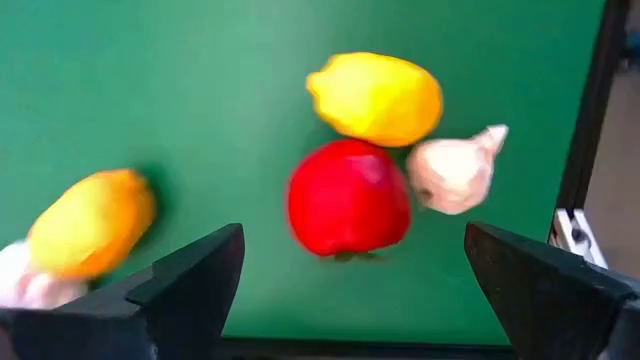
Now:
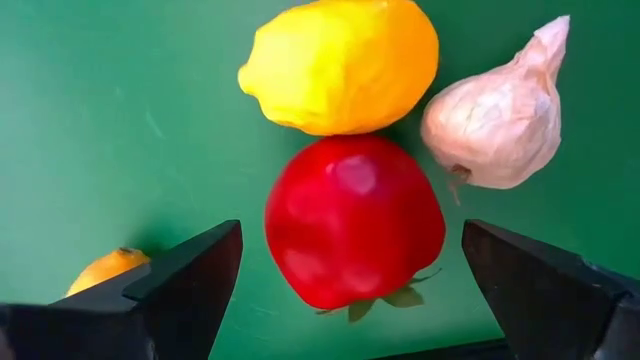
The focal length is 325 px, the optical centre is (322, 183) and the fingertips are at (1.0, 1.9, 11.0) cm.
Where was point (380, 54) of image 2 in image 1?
[412, 102]
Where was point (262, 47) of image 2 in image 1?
[337, 68]
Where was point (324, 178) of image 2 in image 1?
[348, 164]
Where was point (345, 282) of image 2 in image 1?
[344, 236]
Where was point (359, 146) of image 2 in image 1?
[377, 151]
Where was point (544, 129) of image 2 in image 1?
[482, 184]
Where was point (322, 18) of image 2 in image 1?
[389, 66]
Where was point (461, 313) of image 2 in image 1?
[397, 303]
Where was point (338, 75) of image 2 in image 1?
[387, 103]
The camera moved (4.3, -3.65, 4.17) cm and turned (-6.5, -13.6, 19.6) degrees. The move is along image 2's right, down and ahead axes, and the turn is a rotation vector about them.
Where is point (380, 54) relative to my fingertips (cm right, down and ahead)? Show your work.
Same point in image 1: (412, 102)
Lens distortion: small
Corrected for the turn = (412, 102) rotated by (6.5, 13.6, -19.6) degrees = (462, 9)
Disparity in x = 462 - 380 = 82 px
Pixels from centre = 462 - 322 = 140 px
Depth = (focal length · move right - pixels from centre · move ahead) / disparity = (325 · 4.3 - 140 · 4.17) / 82 = (1397.5 - 583.8) / 82 = 813.7 / 82 = 9.9 cm
Right of the camera = (x - centre x) · depth / focal length = (380 - 322) · 9.9 / 325 = 1.8 cm
Down from the camera = (y - centre y) · depth / focal length = (54 - 183) · 9.9 / 325 = -3.9 cm
From the fingertips = (right, down, depth) - fingertips = (1.8, -3.9, 9.9) - (1.0, 1.9, 11.0) = (0.8, -5.8, -1.1) cm
Between the fingers? no
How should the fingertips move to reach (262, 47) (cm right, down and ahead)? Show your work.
Same point in image 1: (337, 68)
Lens distortion: small
Corrected for the turn = (337, 68) rotated by (6.5, 13.6, -19.6) degrees = (368, 10)
Disparity in x = 368 - 262 = 106 px
Pixels from centre = 368 - 322 = 46 px
Depth = (focal length · move right - pixels from centre · move ahead) / disparity = (325 · 4.3 - 46 · 4.17) / 106 = (1397.5 - 191.82) / 106 = 1205.68 / 106 = 11.4 cm
Right of the camera = (x - centre x) · depth / focal length = (262 - 322) · 11.4 / 325 = -2.1 cm
Down from the camera = (y - centre y) · depth / focal length = (47 - 183) · 11.4 / 325 = -4.8 cm
From the fingertips = (right, down, depth) - fingertips = (-2.1, -4.8, 11.4) - (1.0, 1.9, 11.0) = (-3.1, -6.7, 0.4) cm
Between the fingers? no
